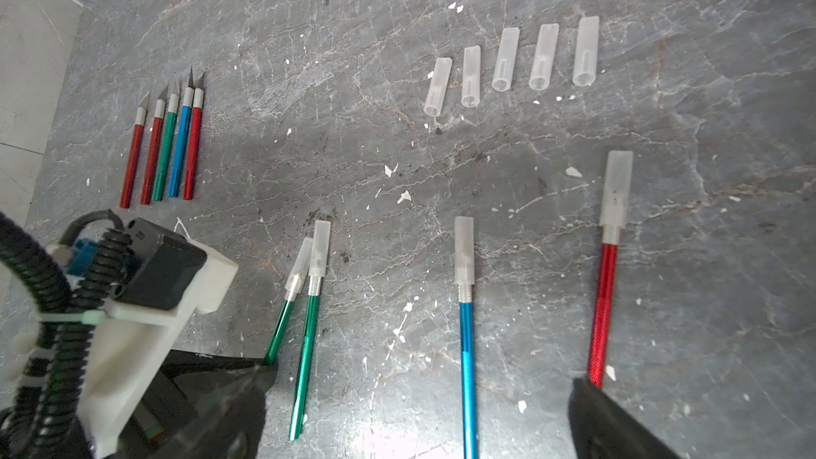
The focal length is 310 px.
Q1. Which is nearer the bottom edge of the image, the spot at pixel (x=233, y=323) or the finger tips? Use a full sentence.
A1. The finger tips are closer to the bottom edge than the spot at pixel (x=233, y=323).

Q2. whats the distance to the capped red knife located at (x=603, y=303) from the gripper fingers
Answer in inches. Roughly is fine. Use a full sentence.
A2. The straight-line distance between the gripper tips and the capped red knife located at (x=603, y=303) is 5 in.

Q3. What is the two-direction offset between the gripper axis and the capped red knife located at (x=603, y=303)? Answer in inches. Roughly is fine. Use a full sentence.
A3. The in-plane displacement from the gripper axis to the capped red knife located at (x=603, y=303) amounts to 4 in to the right and 1 in down.

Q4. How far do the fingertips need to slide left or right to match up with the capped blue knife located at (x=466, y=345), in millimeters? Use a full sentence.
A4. I need to move sideways to line up with the capped blue knife located at (x=466, y=345), and the move is 27 mm to the right.

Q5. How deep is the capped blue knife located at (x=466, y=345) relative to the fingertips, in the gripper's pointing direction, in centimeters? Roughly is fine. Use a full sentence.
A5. Looking down the gripper's axis, the fingertips are behind the capped blue knife located at (x=466, y=345) by 7 cm.

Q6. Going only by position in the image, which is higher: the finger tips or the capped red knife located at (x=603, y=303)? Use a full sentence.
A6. The capped red knife located at (x=603, y=303) is higher in the image.

